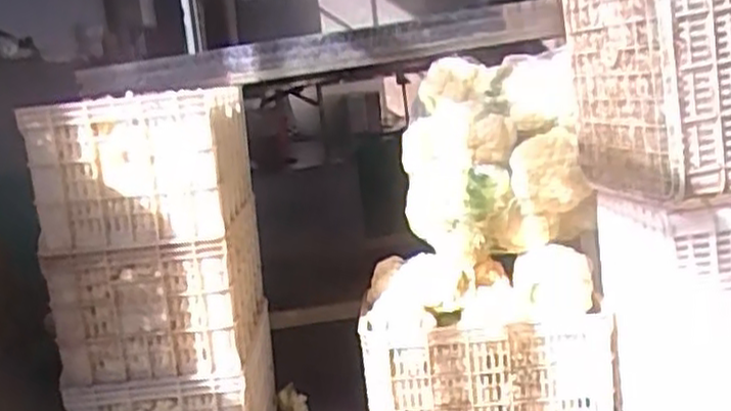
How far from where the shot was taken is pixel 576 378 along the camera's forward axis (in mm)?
1656

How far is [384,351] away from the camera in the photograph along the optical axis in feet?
5.544

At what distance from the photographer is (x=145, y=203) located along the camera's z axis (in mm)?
1470

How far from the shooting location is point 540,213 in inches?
69.44

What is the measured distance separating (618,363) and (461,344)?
0.331m

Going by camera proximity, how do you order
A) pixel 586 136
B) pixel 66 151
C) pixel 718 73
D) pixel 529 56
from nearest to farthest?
pixel 718 73 → pixel 66 151 → pixel 586 136 → pixel 529 56

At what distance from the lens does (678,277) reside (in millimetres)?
1423

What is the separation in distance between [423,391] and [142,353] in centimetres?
58.5

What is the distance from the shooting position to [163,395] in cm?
151.7

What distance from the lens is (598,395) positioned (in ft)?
5.424

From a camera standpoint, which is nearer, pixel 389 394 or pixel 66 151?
pixel 66 151

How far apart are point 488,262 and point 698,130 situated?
66.7 cm

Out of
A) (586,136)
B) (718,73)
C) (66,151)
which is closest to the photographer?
(718,73)

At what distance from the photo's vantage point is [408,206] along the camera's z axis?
76.43 inches

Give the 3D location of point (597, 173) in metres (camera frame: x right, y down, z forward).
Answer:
(0.478, -0.066, 1.638)

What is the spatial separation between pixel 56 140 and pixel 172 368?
1.572 ft

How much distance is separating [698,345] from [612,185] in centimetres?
33.8

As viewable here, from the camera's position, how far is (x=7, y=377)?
5.571 feet

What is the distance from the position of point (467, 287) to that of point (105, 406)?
2.524ft

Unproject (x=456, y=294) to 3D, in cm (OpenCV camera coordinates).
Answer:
(19.7, 19.4, 172.4)

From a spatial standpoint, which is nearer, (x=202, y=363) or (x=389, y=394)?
(x=202, y=363)

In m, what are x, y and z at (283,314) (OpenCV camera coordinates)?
(-0.221, 0.293, 2.136)

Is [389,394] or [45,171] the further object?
[389,394]
